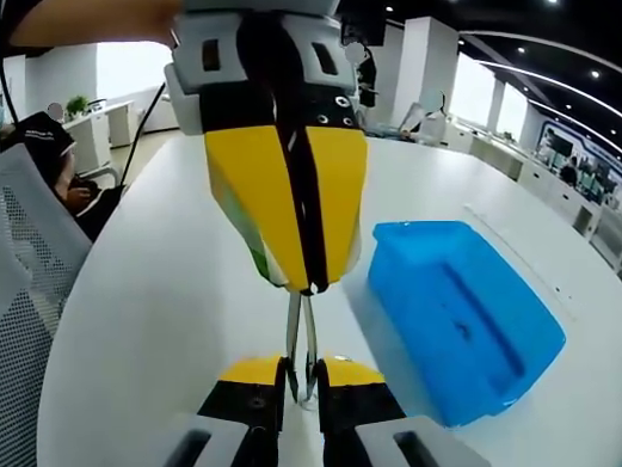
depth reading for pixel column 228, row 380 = 3.0 in
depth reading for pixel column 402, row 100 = 144.4 in
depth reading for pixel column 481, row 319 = 7.5 in
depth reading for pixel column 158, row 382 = 4.7 in
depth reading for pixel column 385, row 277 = 7.7 in
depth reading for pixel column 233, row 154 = 2.4 in
